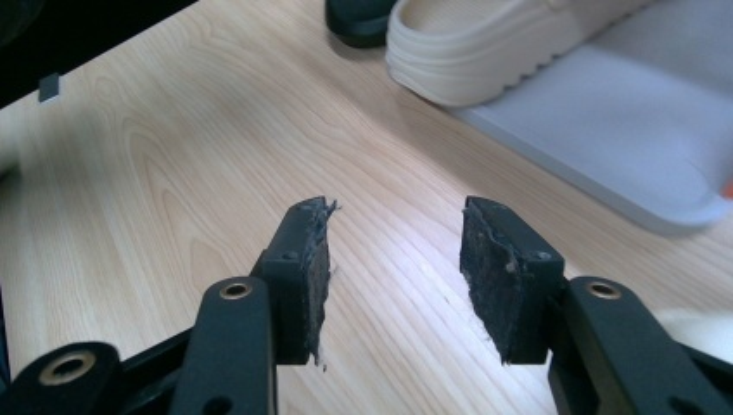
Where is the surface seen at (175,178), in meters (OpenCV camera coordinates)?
(-0.145, -0.023, 0.286)

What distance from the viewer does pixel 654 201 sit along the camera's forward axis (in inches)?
7.54

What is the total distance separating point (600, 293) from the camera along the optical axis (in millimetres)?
70

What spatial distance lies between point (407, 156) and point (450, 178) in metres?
0.034

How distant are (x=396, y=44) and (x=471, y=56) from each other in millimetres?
47

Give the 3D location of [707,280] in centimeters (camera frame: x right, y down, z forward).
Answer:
(16.3, 3.4, 17.7)

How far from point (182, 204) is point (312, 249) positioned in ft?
0.734

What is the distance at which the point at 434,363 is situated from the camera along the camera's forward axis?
0.180 m

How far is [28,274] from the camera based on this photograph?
26.3cm

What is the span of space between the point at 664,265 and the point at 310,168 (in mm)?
211

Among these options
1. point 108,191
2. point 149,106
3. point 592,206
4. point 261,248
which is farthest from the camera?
point 149,106

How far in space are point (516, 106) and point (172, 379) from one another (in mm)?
249

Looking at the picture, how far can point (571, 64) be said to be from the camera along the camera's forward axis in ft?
0.856

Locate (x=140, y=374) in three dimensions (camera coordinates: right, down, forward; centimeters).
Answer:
(-3.8, 2.8, 6.2)

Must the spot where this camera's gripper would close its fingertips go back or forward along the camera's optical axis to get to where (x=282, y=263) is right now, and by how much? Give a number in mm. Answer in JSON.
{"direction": "back", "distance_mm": 38}

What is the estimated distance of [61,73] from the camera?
16.62 inches

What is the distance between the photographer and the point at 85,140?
0.337 metres

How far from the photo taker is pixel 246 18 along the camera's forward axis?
0.402 meters

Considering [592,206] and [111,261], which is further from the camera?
[111,261]

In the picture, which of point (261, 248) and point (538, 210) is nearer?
point (538, 210)

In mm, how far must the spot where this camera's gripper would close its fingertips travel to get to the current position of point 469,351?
100

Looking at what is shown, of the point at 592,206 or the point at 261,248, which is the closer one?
the point at 592,206

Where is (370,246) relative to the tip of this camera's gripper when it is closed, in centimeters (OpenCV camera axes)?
(-0.5, 1.4, 11.0)

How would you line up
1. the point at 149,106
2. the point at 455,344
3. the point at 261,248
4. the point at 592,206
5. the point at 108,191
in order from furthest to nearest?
the point at 149,106
the point at 108,191
the point at 261,248
the point at 592,206
the point at 455,344

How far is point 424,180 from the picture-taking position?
9.47 inches

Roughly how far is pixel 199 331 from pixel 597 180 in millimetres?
217

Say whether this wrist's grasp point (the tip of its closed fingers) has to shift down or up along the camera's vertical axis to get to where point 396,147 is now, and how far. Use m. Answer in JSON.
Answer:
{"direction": "up", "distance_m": 0.050}
